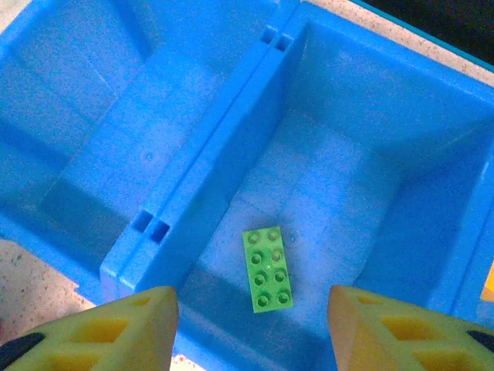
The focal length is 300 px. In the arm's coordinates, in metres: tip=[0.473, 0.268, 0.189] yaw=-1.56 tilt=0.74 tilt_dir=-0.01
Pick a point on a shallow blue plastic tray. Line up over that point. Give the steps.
Shallow blue plastic tray: pixel (194, 194)
Spot straight below the gripper: (248, 286)
Error right in the picture ≈ -0.030 m
Error up in the picture ≈ 0.050 m
Picture right, in the arm's axes = (cos(yaw), sin(yaw)) = (cos(-1.56), sin(-1.56)) = (0.011, -1.000)
Picture up, in the arm's axes = (-sin(yaw), cos(yaw)) = (1.000, 0.011)
Move = error right × picture right + error up × picture up = -0.030 × (0.011, -1.000) + 0.050 × (1.000, 0.011) = (0.050, 0.031) m
New position = tip + move = (0.473, 0.268) + (0.050, 0.031) = (0.523, 0.299) m
Distance to move = √(0.050² + 0.031²) = 0.059 m
Lined up before moving (within 0.02 m)? 0.059 ≥ 0.02, so no
